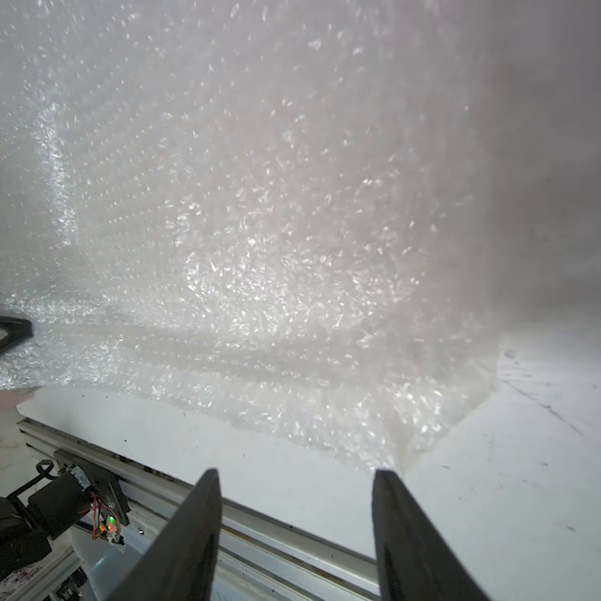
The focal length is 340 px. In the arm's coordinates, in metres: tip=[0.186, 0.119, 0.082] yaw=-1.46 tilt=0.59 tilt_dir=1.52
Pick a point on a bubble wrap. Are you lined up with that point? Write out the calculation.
Bubble wrap: pixel (235, 155)
Spot straight below the gripper: (386, 362)
Gap right in the picture ≈ -0.082 m
Gap up in the picture ≈ 0.083 m
Picture right, in the arm's axes = (cos(yaw), sin(yaw)) = (cos(-1.46), sin(-1.46)) = (0.111, -0.994)
Picture up, in the arm's axes = (-sin(yaw), cos(yaw)) = (0.994, 0.111)
Move = gap right × picture right + gap up × picture up = -0.082 × (0.111, -0.994) + 0.083 × (0.994, 0.111) = (0.073, 0.091) m
Target = tip + move = (0.186, 0.119) + (0.073, 0.091) = (0.259, 0.210) m
Distance to move = √(0.073² + 0.091²) = 0.117 m
Lined up (within 0.02 m)? 0.117 ≥ 0.02, so no
